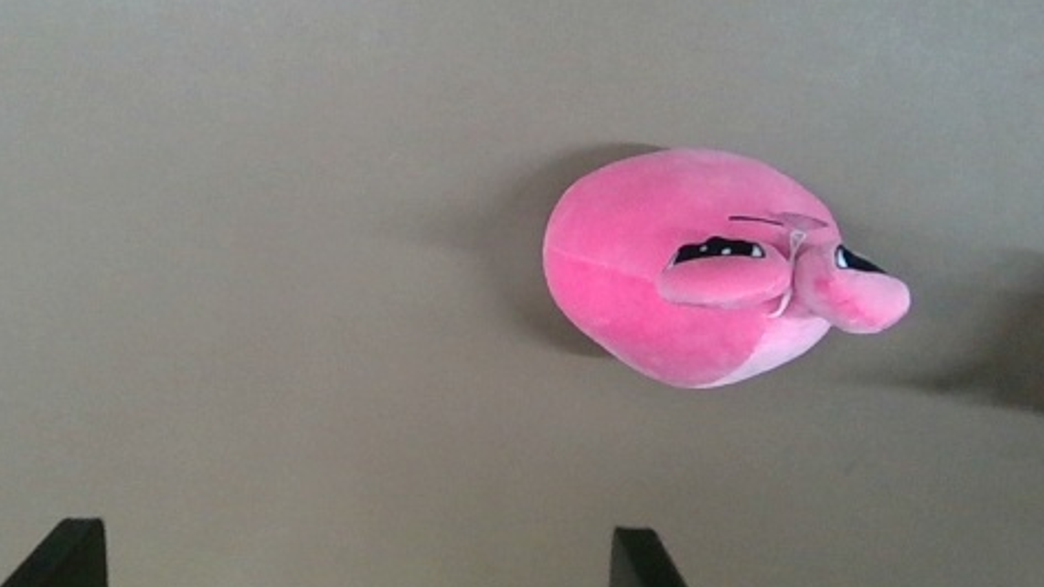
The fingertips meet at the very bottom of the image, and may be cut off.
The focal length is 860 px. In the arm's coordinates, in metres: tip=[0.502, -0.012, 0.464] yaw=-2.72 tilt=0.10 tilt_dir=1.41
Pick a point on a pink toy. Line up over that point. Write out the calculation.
Pink toy: pixel (694, 259)
Spot straight below the gripper: (433, 237)
Error right in the image ≈ 0.137 m
Error up in the image ≈ 0.011 m (measured parallel to the ground, though from here the point appears below the landing spot)
Image right, in the arm's axes = (cos(yaw), sin(yaw)) = (cos(-2.72), sin(-2.72)) = (-0.912, -0.409)
Image up, in the arm's axes = (-sin(yaw), cos(yaw)) = (0.409, -0.912)
Move = error right × image right + error up × image up = 0.137 × (-0.912, -0.409) + 0.011 × (0.409, -0.912) = (-0.120, -0.066) m
New position = tip + move = (0.502, -0.012) + (-0.120, -0.066) = (0.382, -0.078) m
Distance to move = √((-0.120)² + (-0.066)²) = 0.137 m
Lined up already (within 0.02 m)? 0.137 ≥ 0.02, so no
